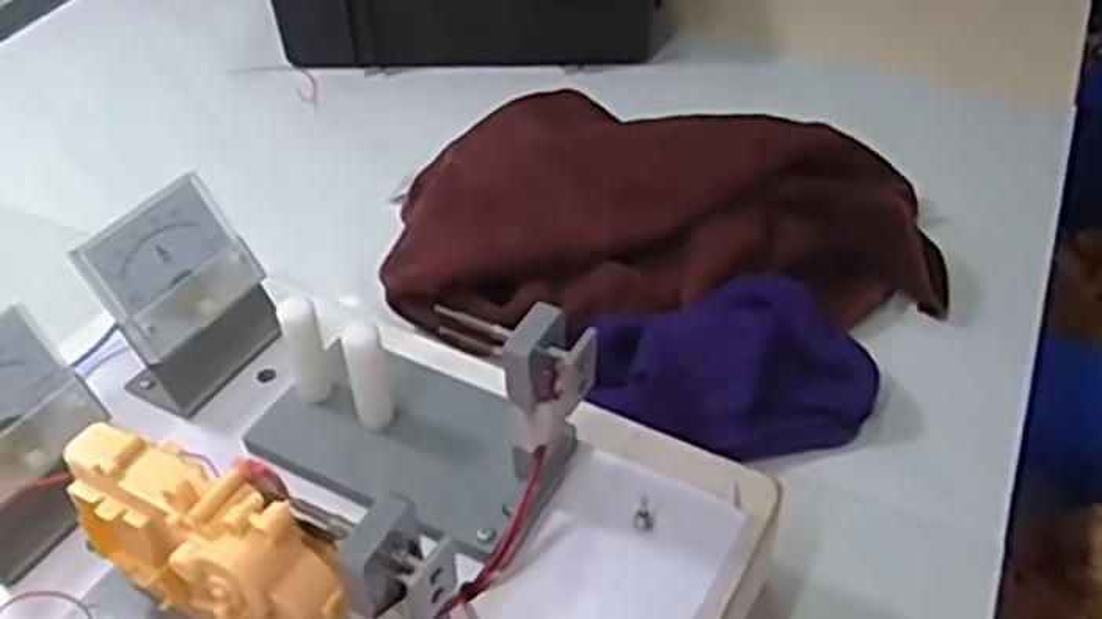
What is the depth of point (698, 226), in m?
0.56
